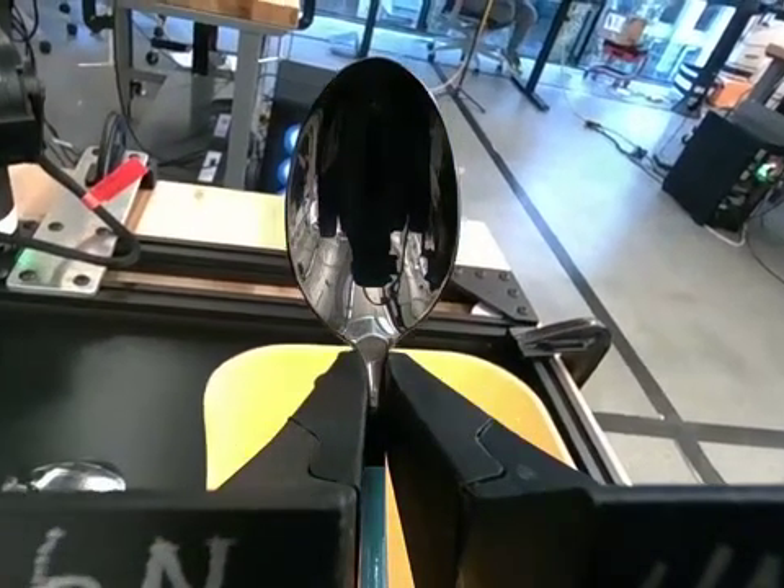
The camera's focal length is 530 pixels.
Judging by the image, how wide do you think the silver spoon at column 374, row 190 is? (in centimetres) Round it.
3 cm
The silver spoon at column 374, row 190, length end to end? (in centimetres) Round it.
7 cm
